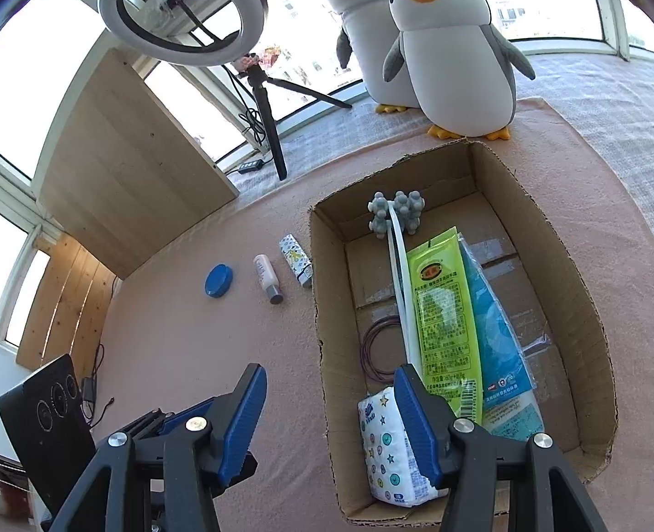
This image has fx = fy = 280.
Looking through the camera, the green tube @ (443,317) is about 16.0 cm away.
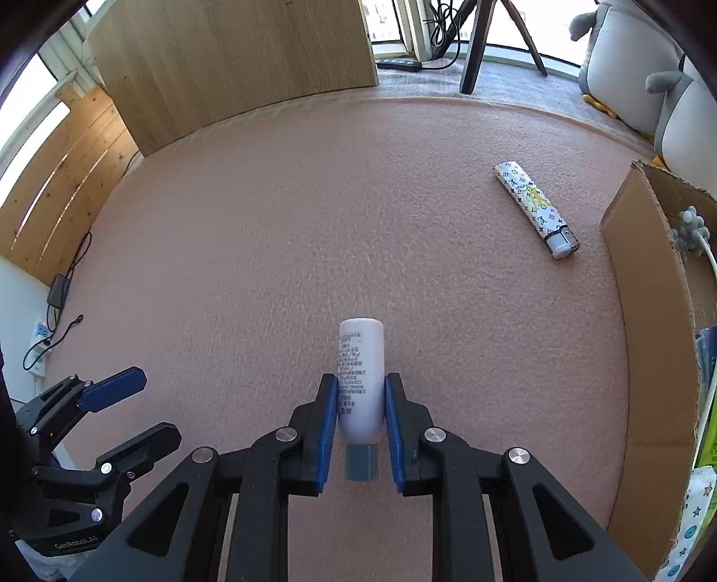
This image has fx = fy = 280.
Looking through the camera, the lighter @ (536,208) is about 14.3 cm away.
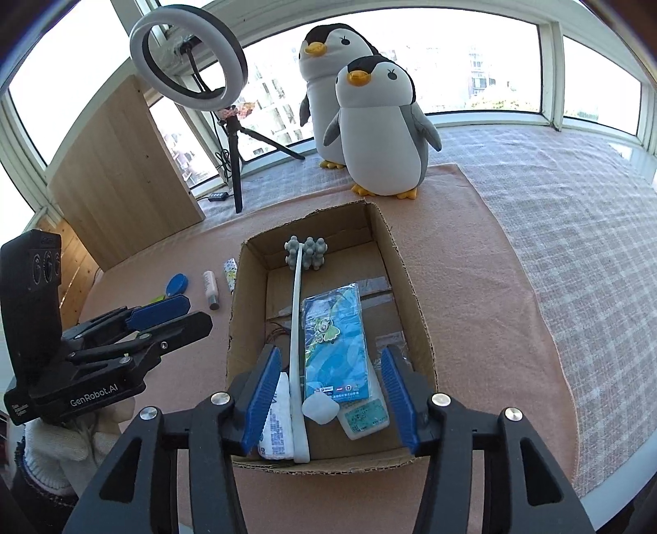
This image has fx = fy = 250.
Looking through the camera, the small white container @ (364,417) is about 18.2 cm away.
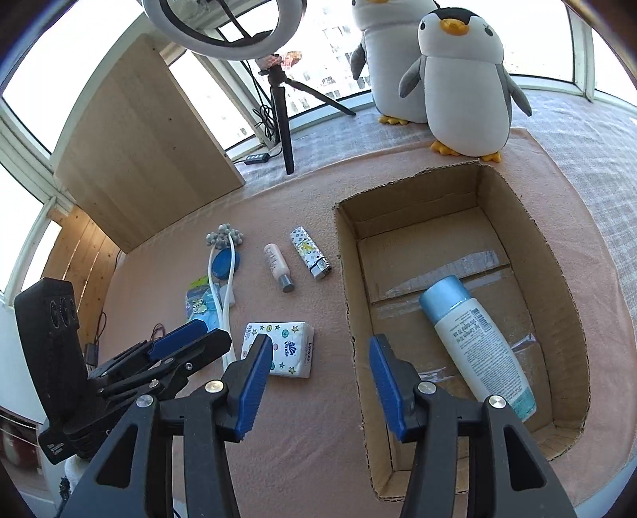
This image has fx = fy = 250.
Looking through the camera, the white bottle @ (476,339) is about 15.5 cm away.
